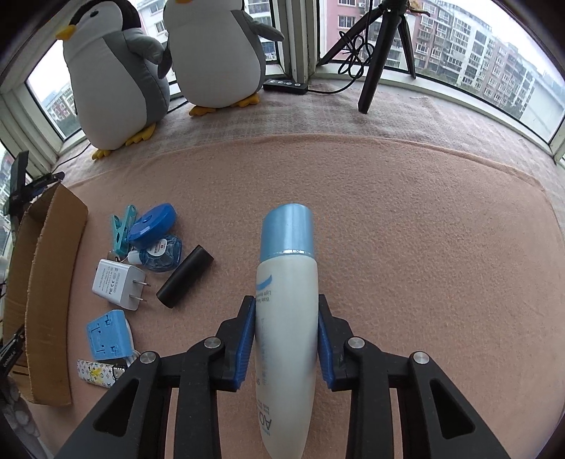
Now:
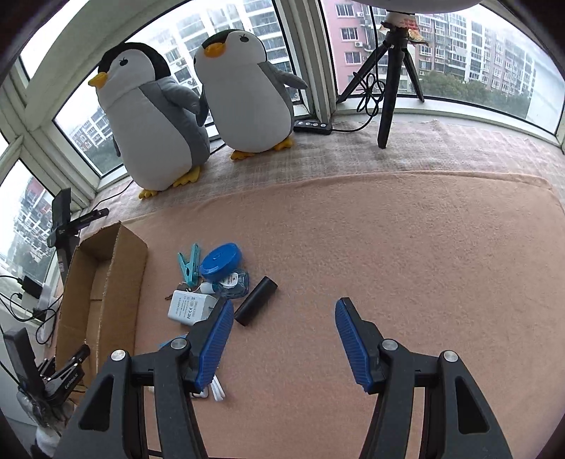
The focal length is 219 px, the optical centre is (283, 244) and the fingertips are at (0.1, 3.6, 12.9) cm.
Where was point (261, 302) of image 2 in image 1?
[192, 279]
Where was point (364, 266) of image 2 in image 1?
[328, 241]
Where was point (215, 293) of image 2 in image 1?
[142, 264]
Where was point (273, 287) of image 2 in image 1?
[208, 260]
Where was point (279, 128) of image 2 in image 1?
[245, 81]
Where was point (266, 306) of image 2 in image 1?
[198, 284]
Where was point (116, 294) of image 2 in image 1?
[46, 264]
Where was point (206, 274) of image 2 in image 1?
[131, 240]
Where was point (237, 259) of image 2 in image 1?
[169, 223]
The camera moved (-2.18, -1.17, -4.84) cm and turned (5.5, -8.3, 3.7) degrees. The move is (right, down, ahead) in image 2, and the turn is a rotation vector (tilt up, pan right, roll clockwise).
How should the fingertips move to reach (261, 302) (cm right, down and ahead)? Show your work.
Same point in image 1: (192, 279)
Lens distortion: too large to triangulate
Estimated depth ≈ 19.8 cm
Right of the camera ≈ -2.1 cm
Down from the camera ≈ 5.4 cm
From the fingertips = (right, down, depth) - fingertips = (-2.1, 5.4, 19.8) - (0.1, 3.6, 12.9) = (-2.2, 1.8, 6.9) cm
Is that point where the fingertips would close? no
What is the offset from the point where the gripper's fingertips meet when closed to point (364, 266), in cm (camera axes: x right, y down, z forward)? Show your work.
Same point in image 1: (328, 241)
Lens distortion: small
Corrected for the turn = (328, 241) rotated by (-5.5, 8.3, -3.7) degrees = (363, 258)
Parallax in y = 258 - 266 = -8 px, too small to triangulate
Estimated depth ≈ 20.0 cm
Right of the camera ≈ 7.8 cm
Down from the camera ≈ 2.1 cm
From the fingertips = (right, down, depth) - fingertips = (7.8, 2.1, 20.0) - (0.1, 3.6, 12.9) = (7.7, -1.5, 7.1) cm
Is that point where the fingertips would close? no
